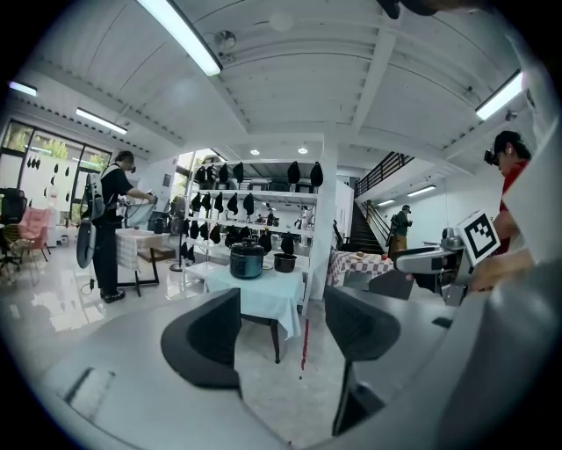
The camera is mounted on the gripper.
Distance of the spot at (303, 204) relative to the cooker at (247, 261)? Use a full sentence.
=> In the real scene, the cooker at (247, 261) and the spot at (303, 204) are separated by 1.43m, point to point.
